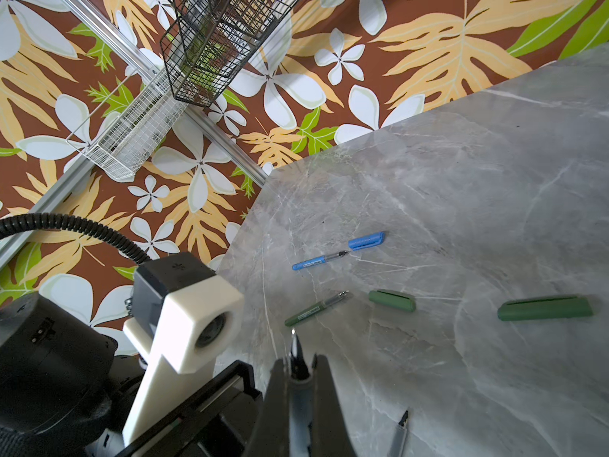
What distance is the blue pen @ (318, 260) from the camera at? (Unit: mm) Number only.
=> 447
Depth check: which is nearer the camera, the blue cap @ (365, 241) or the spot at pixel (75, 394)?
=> spot at pixel (75, 394)
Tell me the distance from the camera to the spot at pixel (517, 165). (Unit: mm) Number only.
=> 314
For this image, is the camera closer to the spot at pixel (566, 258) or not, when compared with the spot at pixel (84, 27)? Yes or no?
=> yes
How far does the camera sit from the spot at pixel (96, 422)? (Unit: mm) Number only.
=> 152
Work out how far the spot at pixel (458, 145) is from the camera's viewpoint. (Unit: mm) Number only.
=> 389
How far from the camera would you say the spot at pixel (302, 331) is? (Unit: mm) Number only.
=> 397
